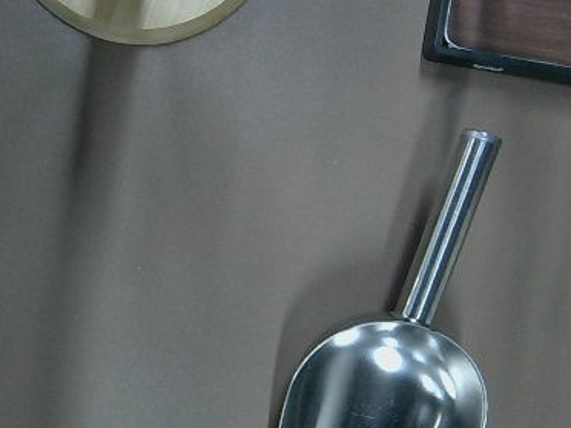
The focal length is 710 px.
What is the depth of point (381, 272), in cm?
38.4
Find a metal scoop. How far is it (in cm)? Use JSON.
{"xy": [382, 422], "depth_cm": 36.1}
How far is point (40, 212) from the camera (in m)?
0.377
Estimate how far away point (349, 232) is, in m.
0.383
